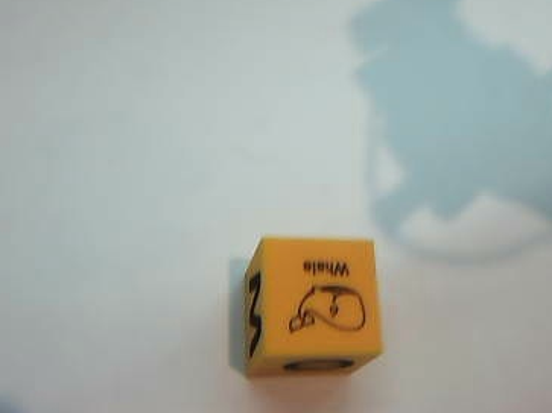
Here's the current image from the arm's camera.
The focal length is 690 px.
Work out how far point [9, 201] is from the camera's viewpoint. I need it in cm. In camera coordinates, point [9, 201] has a depth of 33.7 cm.
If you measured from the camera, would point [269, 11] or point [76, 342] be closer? From the camera's viewpoint, the closer of point [269, 11] and point [76, 342] is point [76, 342].
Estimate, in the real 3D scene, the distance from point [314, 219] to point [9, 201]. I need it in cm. The distance from point [314, 219] to point [9, 201] is 14.3 cm.
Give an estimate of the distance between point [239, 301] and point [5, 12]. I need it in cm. The vector from point [239, 301] to point [5, 12] has a length of 19.1 cm.
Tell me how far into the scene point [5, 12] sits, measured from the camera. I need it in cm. Measured from the camera, point [5, 12] is 37.4 cm away.
